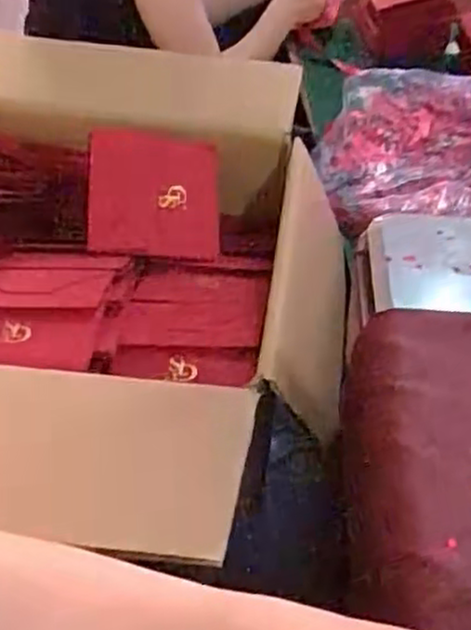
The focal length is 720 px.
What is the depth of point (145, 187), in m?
0.798
